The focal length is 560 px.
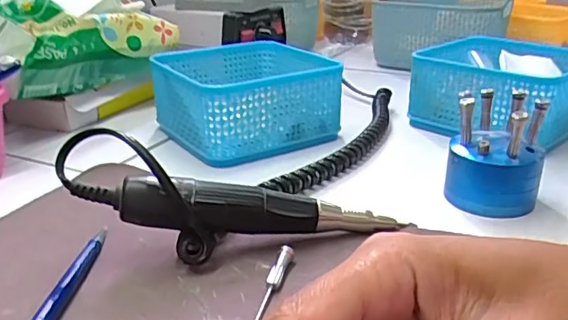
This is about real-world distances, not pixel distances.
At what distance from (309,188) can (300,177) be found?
11 mm

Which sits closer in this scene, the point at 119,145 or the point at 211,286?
the point at 211,286

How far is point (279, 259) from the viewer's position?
0.29 meters

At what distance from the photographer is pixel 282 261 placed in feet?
0.94

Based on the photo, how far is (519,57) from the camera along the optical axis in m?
0.52

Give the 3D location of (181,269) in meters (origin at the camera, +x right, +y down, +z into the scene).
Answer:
(-0.053, 0.058, 0.291)

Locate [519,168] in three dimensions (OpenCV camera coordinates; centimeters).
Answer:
(14.5, 0.5, 33.7)

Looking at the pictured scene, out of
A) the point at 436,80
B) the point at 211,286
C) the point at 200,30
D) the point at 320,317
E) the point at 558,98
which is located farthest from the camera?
the point at 200,30

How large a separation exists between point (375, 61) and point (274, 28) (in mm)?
153

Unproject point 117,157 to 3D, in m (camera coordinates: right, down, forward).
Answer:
(-0.153, -0.003, 0.514)

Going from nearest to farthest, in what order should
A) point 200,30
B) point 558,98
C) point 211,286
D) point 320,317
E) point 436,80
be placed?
point 320,317 < point 211,286 < point 558,98 < point 436,80 < point 200,30

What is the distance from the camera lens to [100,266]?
30.1 cm

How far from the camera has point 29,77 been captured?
0.45 m

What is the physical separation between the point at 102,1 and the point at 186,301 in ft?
1.28

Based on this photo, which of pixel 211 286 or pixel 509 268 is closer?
pixel 509 268

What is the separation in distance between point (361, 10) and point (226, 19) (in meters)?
0.32

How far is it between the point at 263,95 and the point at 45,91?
0.617ft

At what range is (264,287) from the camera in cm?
27.3

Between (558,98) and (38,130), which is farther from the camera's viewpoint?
(38,130)

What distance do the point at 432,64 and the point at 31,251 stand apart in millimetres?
341

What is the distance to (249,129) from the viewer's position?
42.5 cm

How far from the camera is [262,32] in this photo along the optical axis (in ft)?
2.09

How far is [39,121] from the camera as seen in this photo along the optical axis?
0.52 metres
